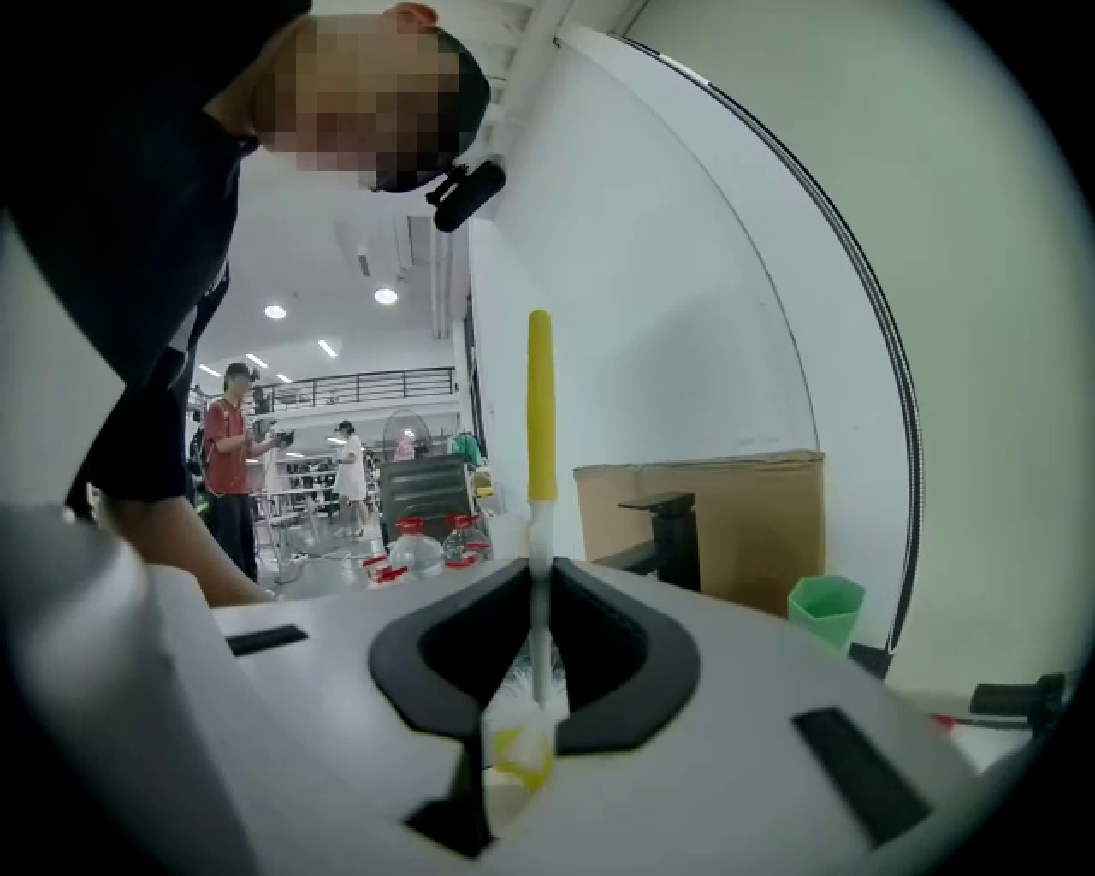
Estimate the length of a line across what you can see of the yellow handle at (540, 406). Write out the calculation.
Real size ≈ 8.2 cm
Opposite edges: (538, 310), (543, 500)
Size in pixels = sqrt((543 - 538)^2 + (500 - 310)^2) = 190 px
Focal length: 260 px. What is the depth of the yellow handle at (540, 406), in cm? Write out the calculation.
Distance = focal length * real size / size in pixels = 260 * 8.2 / 190 = 11.2 cm
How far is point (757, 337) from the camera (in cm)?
26.4
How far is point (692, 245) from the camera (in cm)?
32.1
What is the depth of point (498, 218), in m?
1.350
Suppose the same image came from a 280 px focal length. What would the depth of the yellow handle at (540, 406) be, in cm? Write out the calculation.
Distance = focal length * real size / size in pixels = 280 * 8.2 / 190 = 12.1 cm
